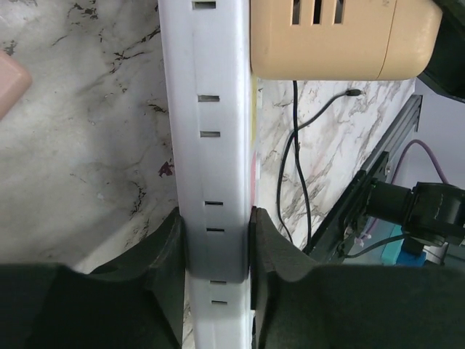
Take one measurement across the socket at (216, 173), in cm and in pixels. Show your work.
Actual size ≈ 3.0 cm
Edge pixels: (176, 175), (249, 173)
Apparent size = √((249 - 176)² + (175 - 173)²) = 73 px
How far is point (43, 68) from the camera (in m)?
0.108
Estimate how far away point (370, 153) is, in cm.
46.5
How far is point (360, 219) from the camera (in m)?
0.468
